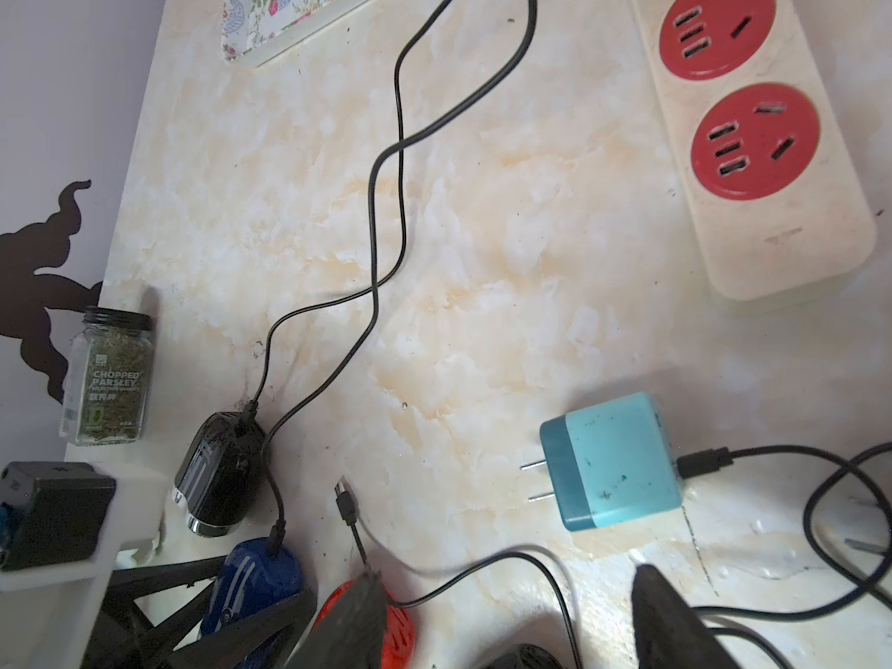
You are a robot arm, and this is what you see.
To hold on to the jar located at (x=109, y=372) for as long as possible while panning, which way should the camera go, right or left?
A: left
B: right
A

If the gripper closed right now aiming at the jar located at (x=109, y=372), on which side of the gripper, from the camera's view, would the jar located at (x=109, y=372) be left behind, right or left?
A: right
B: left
B

